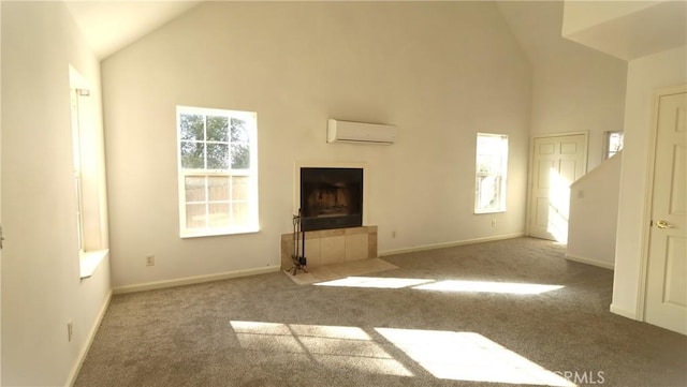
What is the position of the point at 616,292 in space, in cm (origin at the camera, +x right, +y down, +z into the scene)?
(255, 92, 320)

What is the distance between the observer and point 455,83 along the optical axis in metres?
5.61

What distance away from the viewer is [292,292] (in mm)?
3645

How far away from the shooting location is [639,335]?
276 cm

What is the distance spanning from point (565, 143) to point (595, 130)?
503 millimetres

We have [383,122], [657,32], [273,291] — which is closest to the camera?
[657,32]

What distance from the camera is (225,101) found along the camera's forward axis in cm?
392

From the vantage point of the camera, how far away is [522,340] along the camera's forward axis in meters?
2.66

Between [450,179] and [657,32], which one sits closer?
[657,32]

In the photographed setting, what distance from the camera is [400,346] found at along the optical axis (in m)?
2.56

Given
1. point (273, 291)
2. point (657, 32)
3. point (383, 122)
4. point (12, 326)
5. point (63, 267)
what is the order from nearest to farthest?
point (12, 326) → point (63, 267) → point (657, 32) → point (273, 291) → point (383, 122)

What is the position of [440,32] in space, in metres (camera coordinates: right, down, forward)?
(1.53, -2.54, 5.40)

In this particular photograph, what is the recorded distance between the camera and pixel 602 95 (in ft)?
18.4

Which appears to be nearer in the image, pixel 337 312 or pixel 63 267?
pixel 63 267

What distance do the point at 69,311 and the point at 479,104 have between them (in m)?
5.97

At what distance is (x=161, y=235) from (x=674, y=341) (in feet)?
15.5

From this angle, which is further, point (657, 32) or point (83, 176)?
point (83, 176)

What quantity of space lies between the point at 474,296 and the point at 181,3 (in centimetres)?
418

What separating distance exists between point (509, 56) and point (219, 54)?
199 inches

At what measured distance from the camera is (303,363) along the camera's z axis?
2324 mm

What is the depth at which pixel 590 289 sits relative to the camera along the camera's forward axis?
3.79 m

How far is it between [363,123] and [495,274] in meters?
2.59

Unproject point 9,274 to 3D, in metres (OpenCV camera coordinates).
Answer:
(-1.35, 0.33, 1.38)
